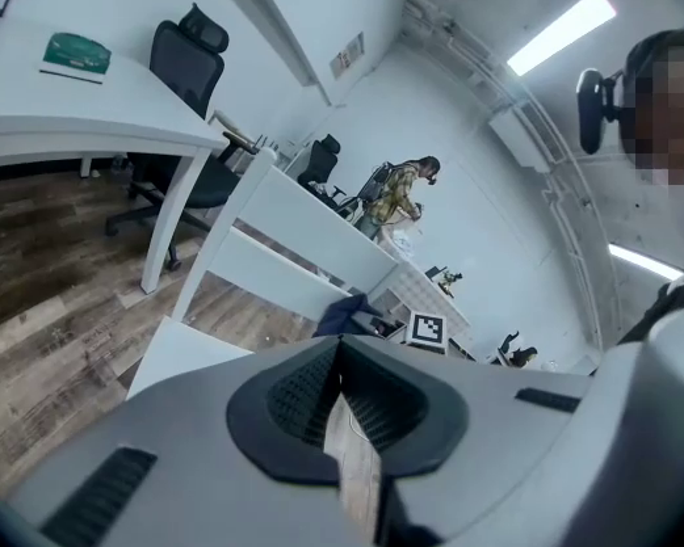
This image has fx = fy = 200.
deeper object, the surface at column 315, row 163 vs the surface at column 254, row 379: surface at column 315, row 163
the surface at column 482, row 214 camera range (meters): 2.46
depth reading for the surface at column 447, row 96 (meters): 1.90
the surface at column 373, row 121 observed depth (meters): 2.21
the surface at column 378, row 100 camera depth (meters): 2.08
